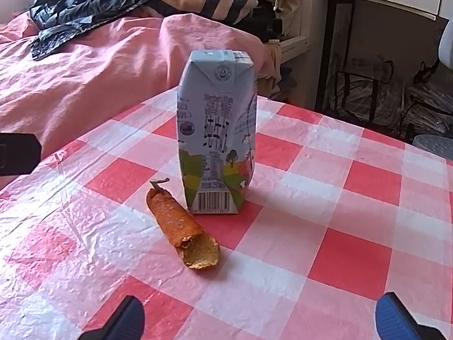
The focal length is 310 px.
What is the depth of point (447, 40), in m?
0.538
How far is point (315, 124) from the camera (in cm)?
38.1
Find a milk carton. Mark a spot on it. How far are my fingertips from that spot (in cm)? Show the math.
Where the fingertips would meet: at (261, 301), depth ≈ 12.9 cm
Milk carton: at (215, 116), depth ≈ 20.8 cm
Forward = object depth − fingertip depth = 20.8 − 12.9 = 7.9 cm
Right of the fingertips ≈ -3.1 cm
Down from the fingertips ≈ -10.5 cm
Straight-line distance = √(forward² + right² + down²) = √(7.9² + (-3.1)² + (-10.5)²) = 13.5 cm
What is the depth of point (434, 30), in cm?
115.9
